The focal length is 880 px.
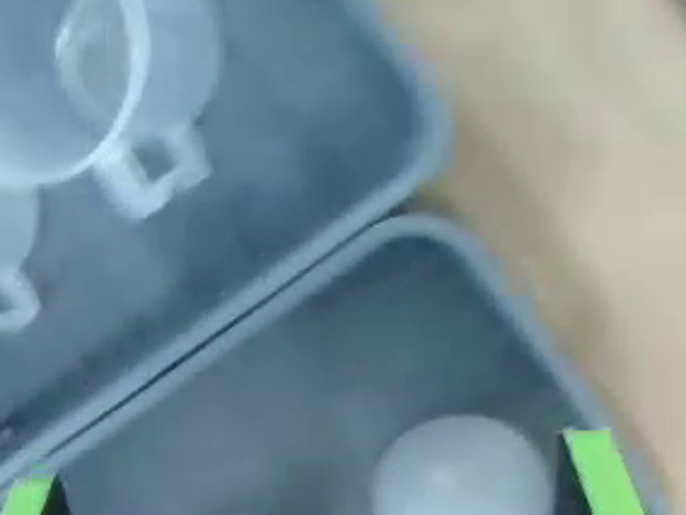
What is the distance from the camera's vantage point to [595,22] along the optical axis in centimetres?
36.8

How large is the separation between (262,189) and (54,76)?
0.115 meters

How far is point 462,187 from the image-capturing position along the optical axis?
0.391 meters

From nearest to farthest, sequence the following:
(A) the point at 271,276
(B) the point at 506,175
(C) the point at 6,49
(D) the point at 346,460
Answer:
(A) the point at 271,276 → (C) the point at 6,49 → (B) the point at 506,175 → (D) the point at 346,460

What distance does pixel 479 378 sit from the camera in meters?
0.400

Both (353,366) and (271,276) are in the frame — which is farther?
(353,366)

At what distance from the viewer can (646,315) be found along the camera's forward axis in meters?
0.391

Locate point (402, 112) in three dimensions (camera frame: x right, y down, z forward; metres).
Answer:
(0.026, -0.063, 0.378)

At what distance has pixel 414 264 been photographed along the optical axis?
1.293ft

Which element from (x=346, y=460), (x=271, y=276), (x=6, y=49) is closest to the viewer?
(x=271, y=276)

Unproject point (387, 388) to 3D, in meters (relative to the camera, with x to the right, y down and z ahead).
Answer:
(0.021, 0.061, 0.407)

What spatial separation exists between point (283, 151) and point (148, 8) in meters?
0.120

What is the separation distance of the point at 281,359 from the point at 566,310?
13.5 cm

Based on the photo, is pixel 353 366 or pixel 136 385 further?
pixel 353 366

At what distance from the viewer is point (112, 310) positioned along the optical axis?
414 millimetres

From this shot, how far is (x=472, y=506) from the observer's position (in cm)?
34.9

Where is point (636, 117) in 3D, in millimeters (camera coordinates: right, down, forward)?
(132, -61, 374)

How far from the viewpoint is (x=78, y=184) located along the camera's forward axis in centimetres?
40.6

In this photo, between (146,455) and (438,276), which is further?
(146,455)

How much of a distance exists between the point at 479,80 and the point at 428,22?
0.034m

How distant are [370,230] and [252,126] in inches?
5.46

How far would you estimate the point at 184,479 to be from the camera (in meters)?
0.434

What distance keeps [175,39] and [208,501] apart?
23.8 centimetres
